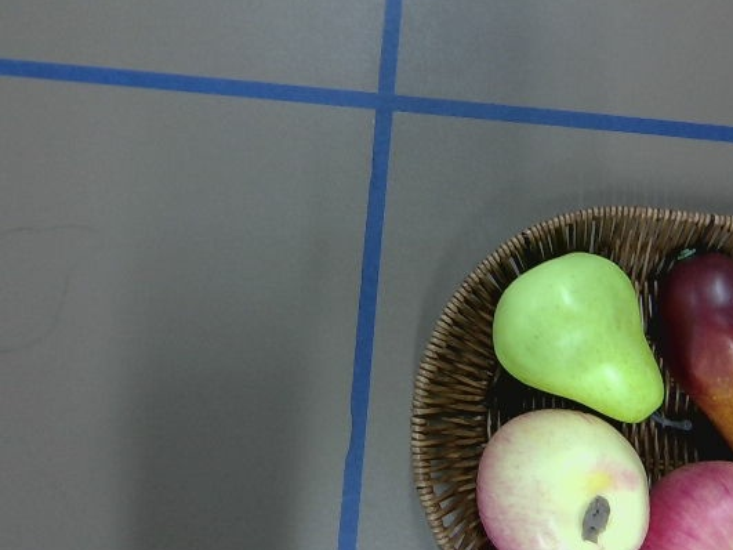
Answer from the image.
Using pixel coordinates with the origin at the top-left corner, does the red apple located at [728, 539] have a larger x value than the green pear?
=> Yes
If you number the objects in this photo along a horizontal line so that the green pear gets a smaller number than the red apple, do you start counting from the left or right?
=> Left
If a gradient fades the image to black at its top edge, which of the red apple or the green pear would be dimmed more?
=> The green pear
